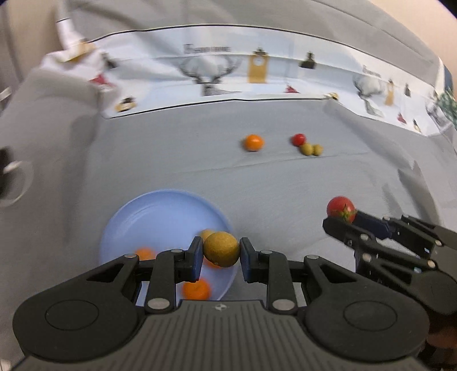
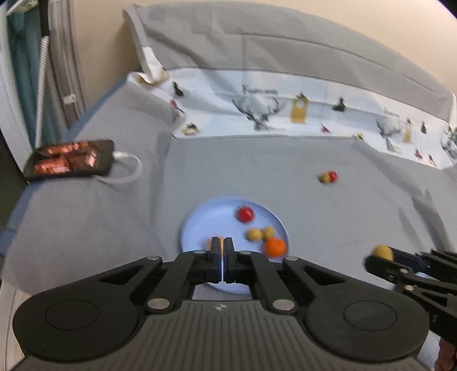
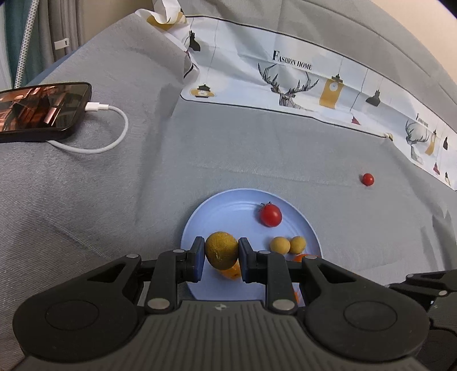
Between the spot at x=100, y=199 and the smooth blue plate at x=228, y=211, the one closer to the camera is the spot at x=100, y=199.
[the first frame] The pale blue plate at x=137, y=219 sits 12.3 inches from the camera.
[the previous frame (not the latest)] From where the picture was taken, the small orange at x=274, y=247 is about 14.3 inches away.
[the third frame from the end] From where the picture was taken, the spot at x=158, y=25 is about 16.1 inches away.
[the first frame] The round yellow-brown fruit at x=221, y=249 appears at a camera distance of 5.0 inches.
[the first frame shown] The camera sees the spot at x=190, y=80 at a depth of 21.8 inches.
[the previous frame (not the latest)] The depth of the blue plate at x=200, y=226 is 15.7 inches.
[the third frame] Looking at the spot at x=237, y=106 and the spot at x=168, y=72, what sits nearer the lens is the spot at x=168, y=72.
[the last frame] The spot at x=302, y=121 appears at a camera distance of 19.6 inches.
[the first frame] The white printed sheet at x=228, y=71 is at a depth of 21.9 inches.
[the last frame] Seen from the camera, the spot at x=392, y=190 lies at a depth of 17.4 inches.
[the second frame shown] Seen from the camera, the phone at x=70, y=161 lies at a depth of 10.3 inches.
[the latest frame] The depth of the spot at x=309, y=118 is 20.2 inches.
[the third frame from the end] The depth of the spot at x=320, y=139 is 19.2 inches.
